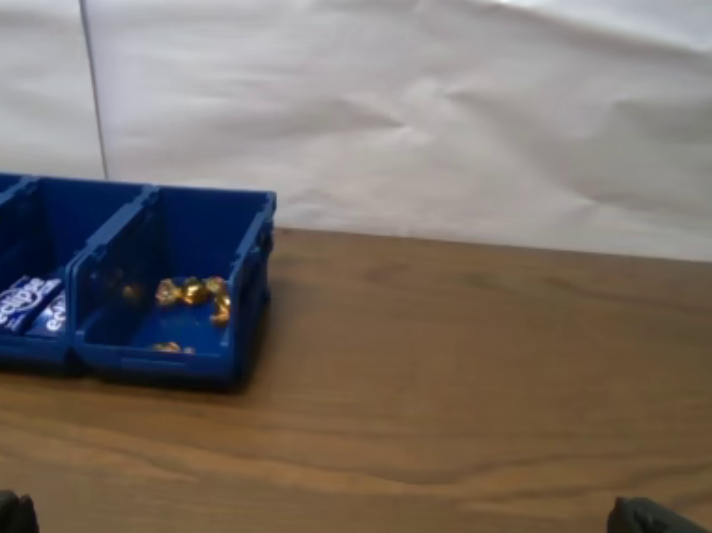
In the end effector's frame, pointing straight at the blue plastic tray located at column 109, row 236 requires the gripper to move down.
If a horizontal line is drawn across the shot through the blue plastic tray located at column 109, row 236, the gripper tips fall below it.
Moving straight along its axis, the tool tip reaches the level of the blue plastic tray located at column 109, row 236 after 29cm.
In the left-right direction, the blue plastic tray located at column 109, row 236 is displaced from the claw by 15cm to the left.
